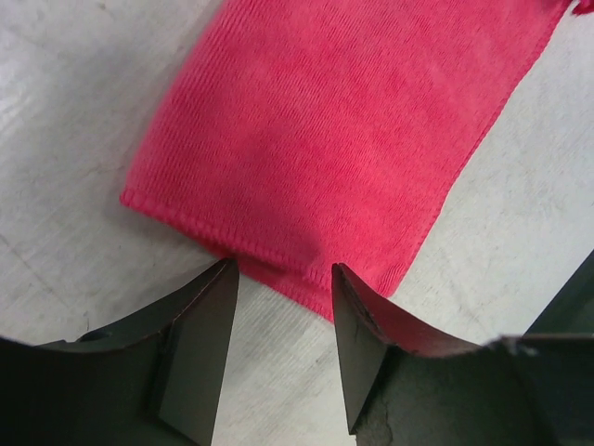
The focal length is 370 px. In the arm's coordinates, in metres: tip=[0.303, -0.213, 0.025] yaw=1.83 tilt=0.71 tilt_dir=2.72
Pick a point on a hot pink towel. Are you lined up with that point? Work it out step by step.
Hot pink towel: at (318, 125)
Where the gripper would land if lowered straight down: (274, 261)
Offset right in the image: about 0.021 m
Offset up in the image: about 0.055 m
Image right, in the arm's axes = (cos(yaw), sin(yaw)) = (cos(1.83), sin(1.83)) = (-0.256, 0.967)
Image up, in the arm's axes = (-sin(yaw), cos(yaw)) = (-0.967, -0.256)
Move = offset right * image right + offset up * image up = 0.021 * (-0.256, 0.967) + 0.055 * (-0.967, -0.256) = (-0.059, 0.006) m
Goal = tip + move = (0.303, -0.213) + (-0.059, 0.006) = (0.244, -0.207) m
Distance to move = sqrt((-0.059)^2 + 0.006^2) = 0.059 m
Lined up (within 0.02 m)? 0.059 >= 0.02, so no
